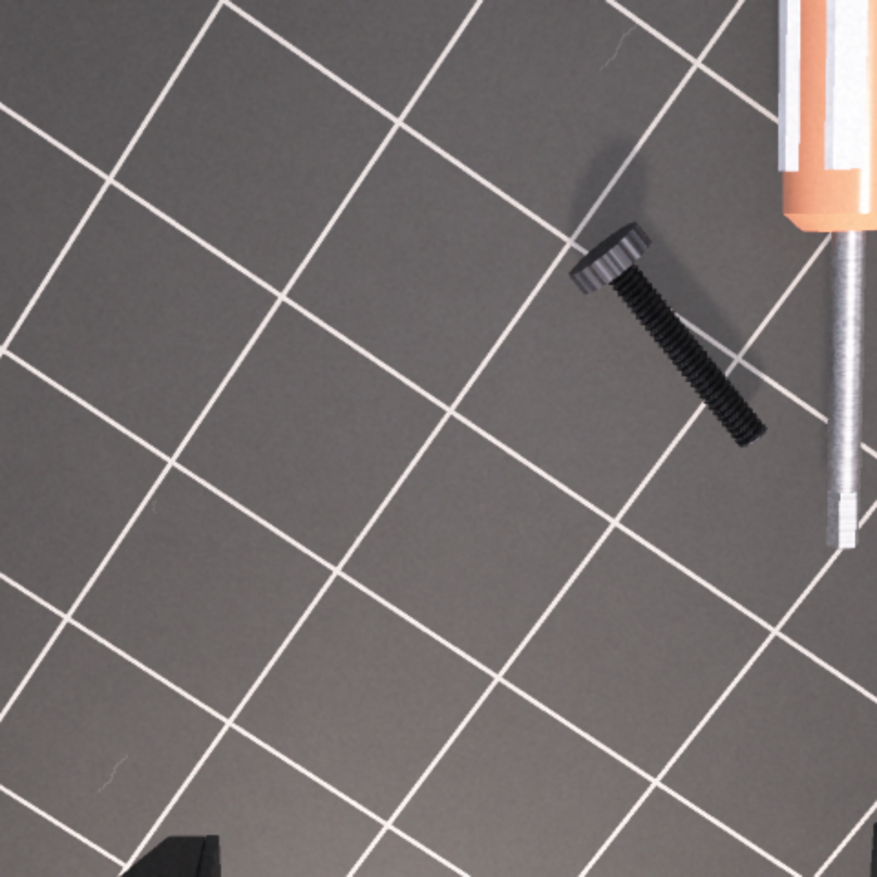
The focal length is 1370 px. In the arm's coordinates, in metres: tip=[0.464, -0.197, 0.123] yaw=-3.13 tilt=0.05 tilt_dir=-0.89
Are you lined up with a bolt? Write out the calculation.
Bolt: pixel (665, 327)
Where the gripper would land: (471, 533)
Error right in the image ≈ 0.032 m
Error up in the image ≈ 0.039 m
Image right, in the arm's axes = (cos(yaw), sin(yaw)) = (cos(-3.13), sin(-3.13)) = (-1.000, -0.012)
Image up, in the arm's axes = (-sin(yaw), cos(yaw)) = (0.012, -1.000)
Move = error right × image right + error up × image up = 0.032 × (-1.000, -0.012) + 0.039 × (0.012, -1.000) = (-0.032, -0.039) m
Goal = tip + move = (0.464, -0.197) + (-0.032, -0.039) = (0.432, -0.236) m
Length of the move = √((-0.032)² + (-0.039)²) = 0.050 m
Lined up (within 0.02 m)? 0.050 ≥ 0.02, so no
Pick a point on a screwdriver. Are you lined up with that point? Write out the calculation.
Screwdriver: pixel (848, 179)
Where the gripper would land: (471, 533)
Error right in the image ≈ 0.058 m
Error up in the image ≈ 0.063 m
Image right, in the arm's axes = (cos(yaw), sin(yaw)) = (cos(-3.13), sin(-3.13)) = (-1.000, -0.012)
Image up, in the arm's axes = (-sin(yaw), cos(yaw)) = (0.012, -1.000)
Move = error right × image right + error up × image up = 0.058 × (-1.000, -0.012) + 0.063 × (0.012, -1.000) = (-0.057, -0.064) m
Goal = tip + move = (0.464, -0.197) + (-0.057, -0.064) = (0.407, -0.261) m
Length of the move = √((-0.057)² + (-0.064)²) = 0.086 m
Lined up (within 0.02 m)? 0.086 ≥ 0.02, so no
